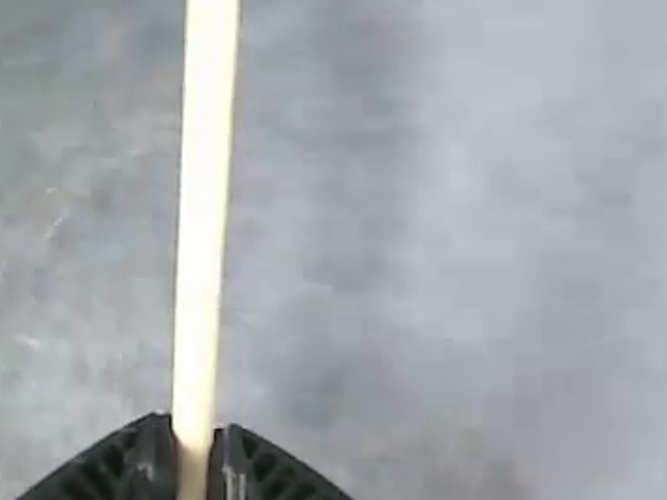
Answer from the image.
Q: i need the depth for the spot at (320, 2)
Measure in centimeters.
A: 15.8
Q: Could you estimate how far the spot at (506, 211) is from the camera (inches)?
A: 6.9
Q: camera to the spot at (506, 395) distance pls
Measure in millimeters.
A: 186
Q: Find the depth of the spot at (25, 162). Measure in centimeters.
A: 15.7
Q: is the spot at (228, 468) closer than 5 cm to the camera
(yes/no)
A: no
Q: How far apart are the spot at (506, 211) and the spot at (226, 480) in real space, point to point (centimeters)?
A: 8.6
